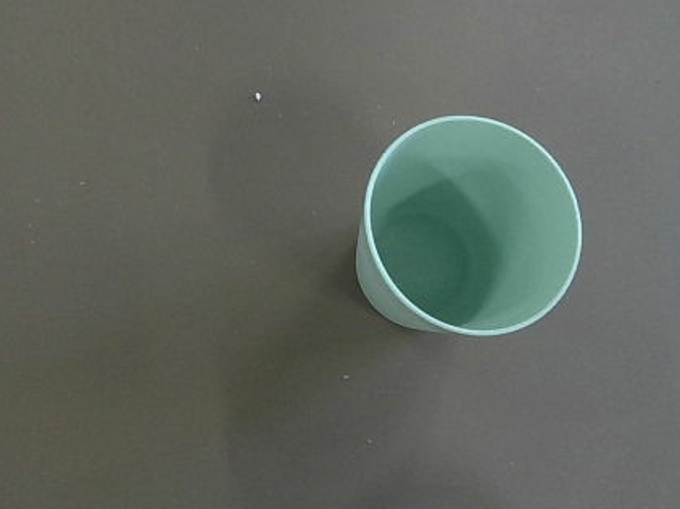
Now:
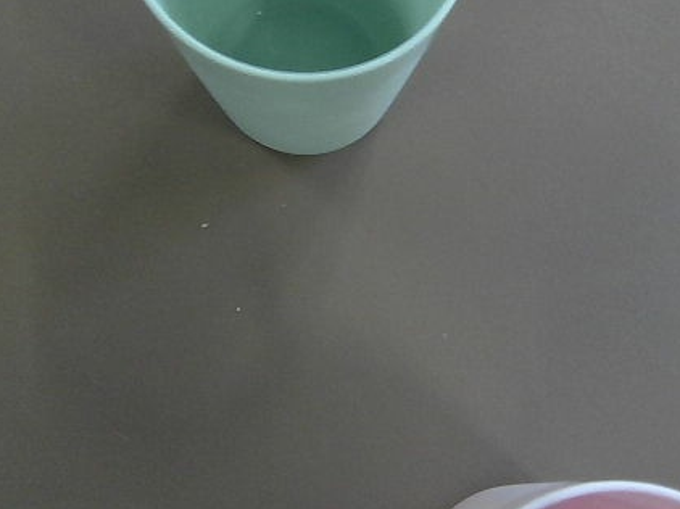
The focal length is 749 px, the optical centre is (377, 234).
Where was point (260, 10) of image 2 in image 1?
[388, 217]
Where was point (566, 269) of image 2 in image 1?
[594, 417]
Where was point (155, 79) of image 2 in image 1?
[311, 264]
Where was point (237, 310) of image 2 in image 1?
[369, 441]
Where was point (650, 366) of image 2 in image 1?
[648, 488]
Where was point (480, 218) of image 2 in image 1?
[537, 378]
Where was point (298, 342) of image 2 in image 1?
[411, 466]
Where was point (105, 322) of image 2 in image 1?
[276, 449]
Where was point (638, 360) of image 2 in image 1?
[640, 484]
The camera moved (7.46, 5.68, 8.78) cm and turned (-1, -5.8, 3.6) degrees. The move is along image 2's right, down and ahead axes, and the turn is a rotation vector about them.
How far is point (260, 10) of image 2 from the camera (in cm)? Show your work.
In image 1: (388, 217)
Lens distortion: small
Without the rotation = (388, 217) rotated by (1, 5.8, -3.6) degrees = (463, 201)
Shift in x = 463 - 260 = 203 px
Pixels from centre = 463 - 377 = 86 px
Depth = (focal length · move right - pixels from centre · move ahead) / shift = (749 · 7.46 - 86 · 8.78) / 203 = (5587.54 - 755.08) / 203 = 4832.46 / 203 = 23.8 cm
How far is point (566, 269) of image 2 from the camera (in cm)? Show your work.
In image 1: (594, 417)
Lens distortion: small
Without the rotation = (594, 417) rotated by (1, 5.8, -3.6) degrees = (689, 393)
Shift in y = 393 - 269 = 124 px
Pixels from centre = 393 - 234 = 159 px
Depth = (focal length · move down - pixels from centre · move ahead) / shift = (749 · 5.68 - 159 · 8.78) / 124 = (4254.32 - 1396.02) / 124 = 2858.3 / 124 = 23.1 cm
